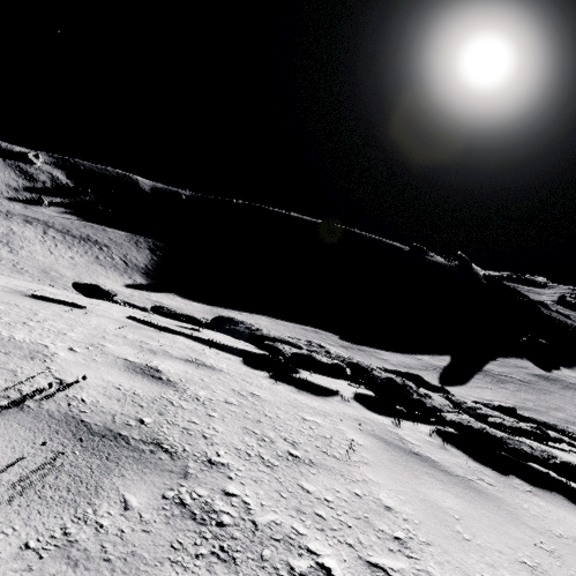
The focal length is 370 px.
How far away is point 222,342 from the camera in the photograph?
24.9 feet

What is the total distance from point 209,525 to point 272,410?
163cm

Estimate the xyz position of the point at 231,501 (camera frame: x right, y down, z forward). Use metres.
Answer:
(-0.27, 1.01, 1.78)

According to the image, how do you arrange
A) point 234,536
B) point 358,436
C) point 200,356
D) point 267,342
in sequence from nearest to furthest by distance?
1. point 234,536
2. point 358,436
3. point 200,356
4. point 267,342

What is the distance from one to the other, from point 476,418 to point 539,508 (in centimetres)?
547

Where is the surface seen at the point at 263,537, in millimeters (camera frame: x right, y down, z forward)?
(-104, 1069, 1618)

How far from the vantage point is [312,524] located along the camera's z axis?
5.92 ft

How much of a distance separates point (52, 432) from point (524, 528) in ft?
9.77

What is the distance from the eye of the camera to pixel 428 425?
4851 millimetres

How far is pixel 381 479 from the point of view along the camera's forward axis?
2.52m

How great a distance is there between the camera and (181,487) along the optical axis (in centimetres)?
176

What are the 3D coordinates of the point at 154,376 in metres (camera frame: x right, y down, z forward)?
(-1.09, 0.72, 3.02)

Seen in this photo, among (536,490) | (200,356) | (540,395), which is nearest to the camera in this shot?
(536,490)

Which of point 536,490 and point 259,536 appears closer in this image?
point 259,536

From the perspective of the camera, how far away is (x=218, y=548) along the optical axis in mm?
1477

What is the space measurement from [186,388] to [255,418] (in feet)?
2.03

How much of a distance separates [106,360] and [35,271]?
2017 inches

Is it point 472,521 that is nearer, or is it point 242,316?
point 472,521

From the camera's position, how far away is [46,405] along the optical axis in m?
2.06

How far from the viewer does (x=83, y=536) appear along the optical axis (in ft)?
4.38

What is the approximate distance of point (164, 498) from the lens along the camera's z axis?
1.65 metres

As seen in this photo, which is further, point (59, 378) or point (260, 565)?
point (59, 378)

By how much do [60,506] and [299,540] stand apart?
38.9 inches
